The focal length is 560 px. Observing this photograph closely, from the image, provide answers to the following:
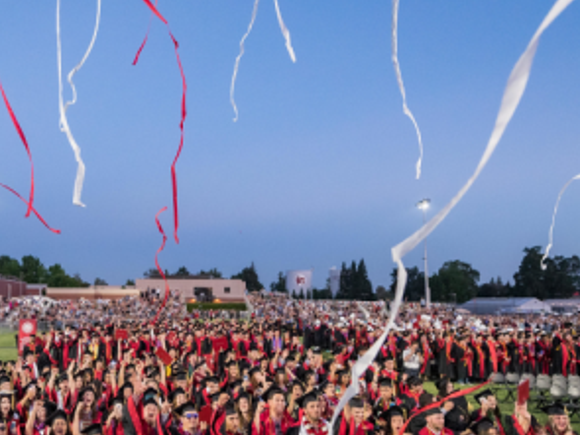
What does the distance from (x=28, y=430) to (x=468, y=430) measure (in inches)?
186

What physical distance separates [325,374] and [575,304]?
47.0m

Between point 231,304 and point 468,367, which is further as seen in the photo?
point 231,304

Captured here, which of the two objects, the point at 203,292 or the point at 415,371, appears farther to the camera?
the point at 203,292

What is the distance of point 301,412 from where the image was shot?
622cm

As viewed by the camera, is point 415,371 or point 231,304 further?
point 231,304

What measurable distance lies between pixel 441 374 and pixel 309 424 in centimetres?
1402

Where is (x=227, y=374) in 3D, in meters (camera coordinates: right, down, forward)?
(-1.31, 3.22, 11.22)

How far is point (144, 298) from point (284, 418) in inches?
1821

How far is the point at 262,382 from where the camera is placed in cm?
930

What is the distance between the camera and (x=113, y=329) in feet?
62.9

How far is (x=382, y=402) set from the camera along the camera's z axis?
836 centimetres

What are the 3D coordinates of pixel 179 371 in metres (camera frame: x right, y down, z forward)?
(-2.02, 2.81, 9.90)

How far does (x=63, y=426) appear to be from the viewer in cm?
533

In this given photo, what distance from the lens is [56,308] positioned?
4563 cm

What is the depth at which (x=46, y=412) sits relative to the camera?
6.31 metres

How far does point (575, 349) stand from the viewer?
16.7 m

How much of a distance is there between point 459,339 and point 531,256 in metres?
67.8

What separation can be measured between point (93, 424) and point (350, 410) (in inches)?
109

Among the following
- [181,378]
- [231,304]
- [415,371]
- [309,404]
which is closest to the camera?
[309,404]

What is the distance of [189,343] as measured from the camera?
16.8 m

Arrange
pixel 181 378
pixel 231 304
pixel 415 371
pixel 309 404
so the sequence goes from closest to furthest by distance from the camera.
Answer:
pixel 309 404 < pixel 181 378 < pixel 415 371 < pixel 231 304

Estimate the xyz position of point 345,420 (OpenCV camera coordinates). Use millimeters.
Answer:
(556, 2206, 6160)
